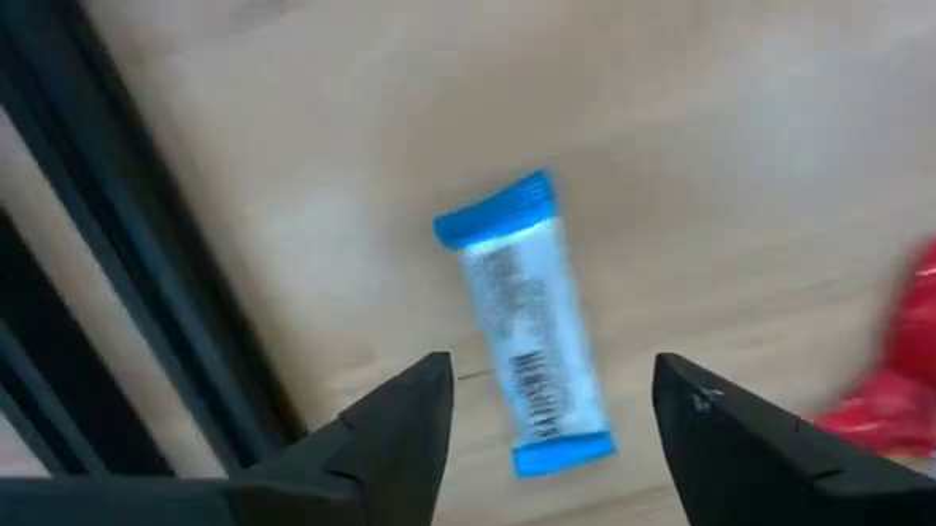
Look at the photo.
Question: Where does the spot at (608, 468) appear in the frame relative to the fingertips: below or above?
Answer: Below.

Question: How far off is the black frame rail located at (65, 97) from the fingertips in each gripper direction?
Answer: Left 5 inches / up 2 inches / forward 2 inches.

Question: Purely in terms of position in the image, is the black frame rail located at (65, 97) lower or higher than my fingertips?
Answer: Higher.

